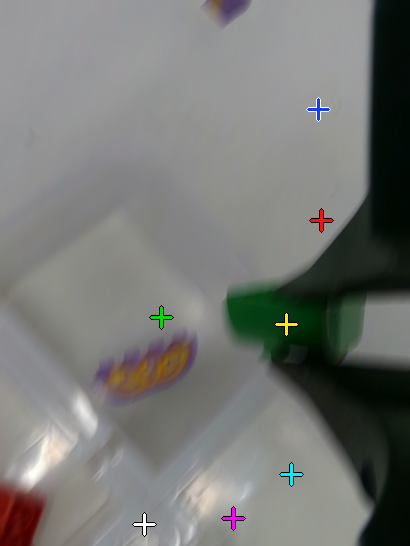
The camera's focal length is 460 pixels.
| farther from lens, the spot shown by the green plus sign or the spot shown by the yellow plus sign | spot shown by the green plus sign |
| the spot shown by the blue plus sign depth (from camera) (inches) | 15.5 |
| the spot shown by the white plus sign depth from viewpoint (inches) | 8.1 |
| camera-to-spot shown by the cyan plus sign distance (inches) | 12.0 |
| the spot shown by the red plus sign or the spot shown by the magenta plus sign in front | spot shown by the magenta plus sign |
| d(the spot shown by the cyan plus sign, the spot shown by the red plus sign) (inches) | 7.6 |
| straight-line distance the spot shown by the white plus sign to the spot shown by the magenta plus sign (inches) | 4.1 |
